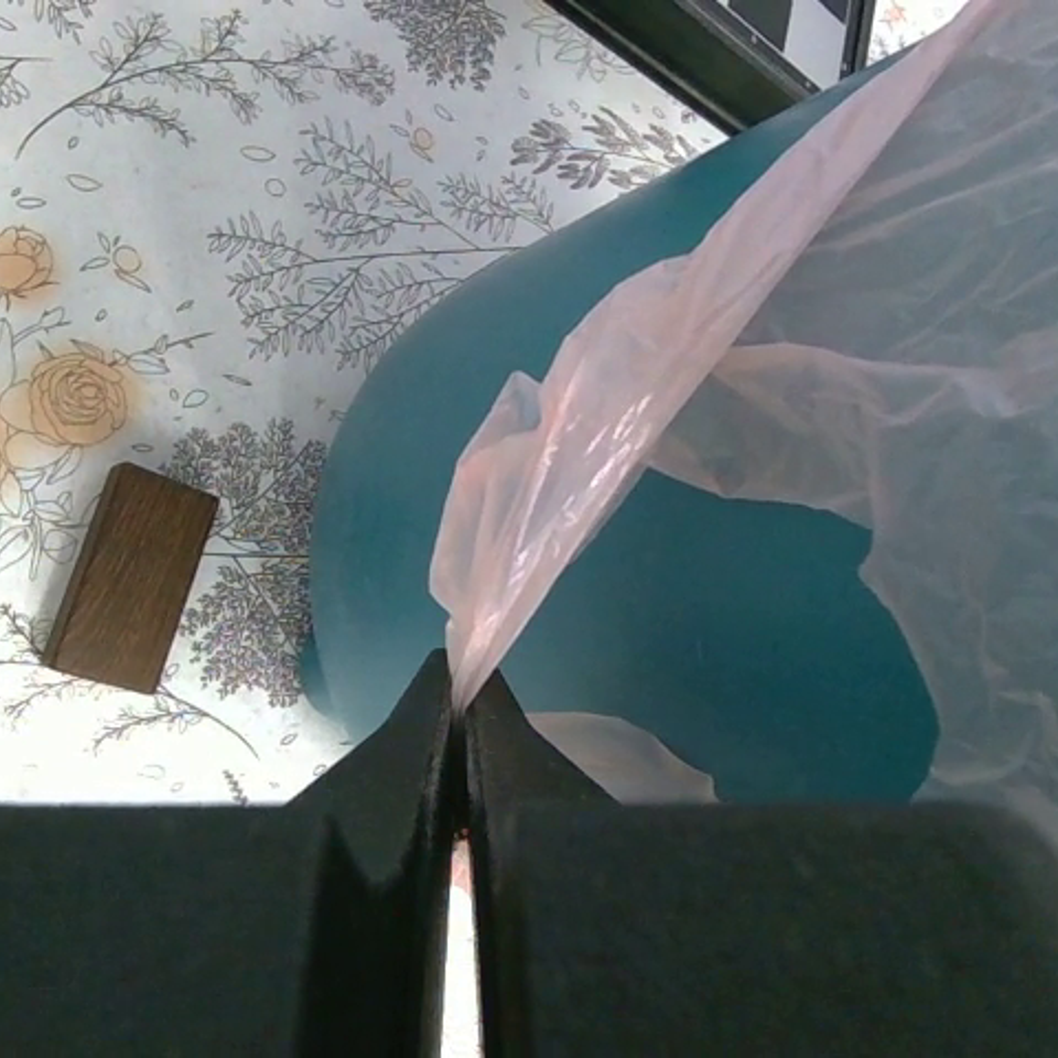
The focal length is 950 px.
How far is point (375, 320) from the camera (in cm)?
32.2
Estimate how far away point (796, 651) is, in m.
0.152
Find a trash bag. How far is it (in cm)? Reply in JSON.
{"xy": [922, 307], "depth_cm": 15.0}
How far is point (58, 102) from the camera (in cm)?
26.5
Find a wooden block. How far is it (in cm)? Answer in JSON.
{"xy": [137, 563], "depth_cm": 26.3}
